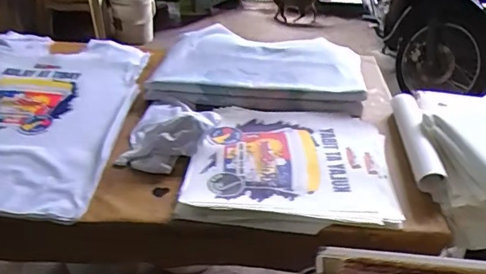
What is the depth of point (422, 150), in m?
1.052
